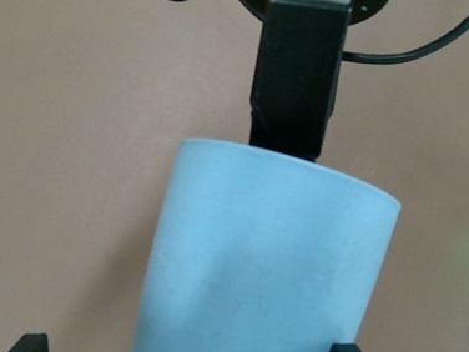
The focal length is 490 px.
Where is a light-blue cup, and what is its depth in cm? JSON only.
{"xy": [271, 242], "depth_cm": 14.1}
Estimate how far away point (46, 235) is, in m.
0.621
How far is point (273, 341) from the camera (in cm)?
14.2
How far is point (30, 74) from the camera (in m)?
0.667
